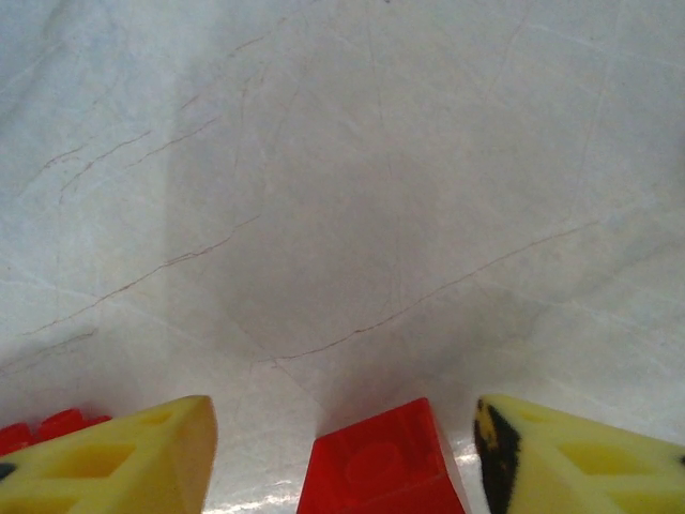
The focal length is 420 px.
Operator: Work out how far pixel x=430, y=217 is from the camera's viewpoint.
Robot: 10.0 centimetres
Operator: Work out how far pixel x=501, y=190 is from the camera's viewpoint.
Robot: 9.8 centimetres
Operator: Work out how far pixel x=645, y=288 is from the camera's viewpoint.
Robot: 9.8 centimetres
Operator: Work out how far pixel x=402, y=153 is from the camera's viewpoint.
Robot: 9.9 centimetres
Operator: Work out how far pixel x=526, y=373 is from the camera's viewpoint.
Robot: 10.4 centimetres
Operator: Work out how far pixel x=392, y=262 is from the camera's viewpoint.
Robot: 10.3 centimetres
